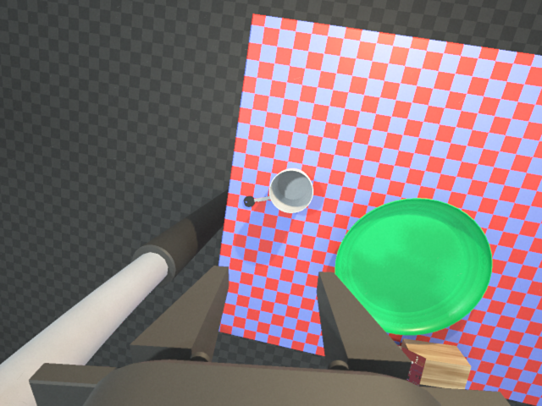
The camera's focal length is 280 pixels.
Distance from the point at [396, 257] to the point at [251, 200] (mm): 276 millimetres
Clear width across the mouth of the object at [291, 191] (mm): 64 millimetres
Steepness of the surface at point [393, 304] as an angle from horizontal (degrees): 0 deg
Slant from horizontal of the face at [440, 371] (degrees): 0 deg
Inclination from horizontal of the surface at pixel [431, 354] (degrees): 90 deg
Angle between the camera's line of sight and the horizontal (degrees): 75 deg
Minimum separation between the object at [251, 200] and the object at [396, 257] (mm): 141 millimetres
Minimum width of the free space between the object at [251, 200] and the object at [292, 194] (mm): 16 millimetres
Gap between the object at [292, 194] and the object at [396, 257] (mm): 89 millimetres
